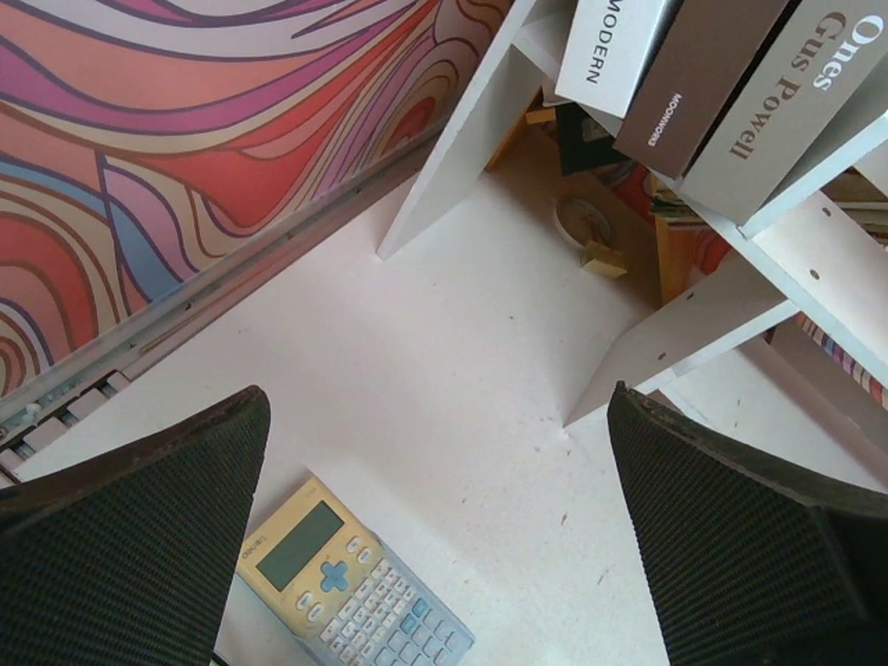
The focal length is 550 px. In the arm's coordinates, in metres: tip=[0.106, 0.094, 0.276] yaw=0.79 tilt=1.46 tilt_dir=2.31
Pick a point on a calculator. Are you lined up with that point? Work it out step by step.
Calculator: at (337, 586)
Going straight down, the gripper lands at: (267, 559)
Error right in the picture ≈ 0.047 m
Error up in the picture ≈ -0.013 m
Picture right, in the arm's axes = (cos(yaw), sin(yaw)) = (cos(0.79), sin(0.79)) = (0.704, 0.710)
Picture up, in the arm's axes = (-sin(yaw), cos(yaw)) = (-0.710, 0.704)
Move = error right × picture right + error up × picture up = 0.047 × (0.704, 0.710) + (-0.013) × (-0.710, 0.704) = (0.042, 0.024) m
Goal = tip + move = (0.106, 0.094) + (0.042, 0.024) = (0.148, 0.118) m
Length of the move = √(0.042² + 0.024²) = 0.048 m
Lined up (within 0.02 m)? 0.048 ≥ 0.02, so no
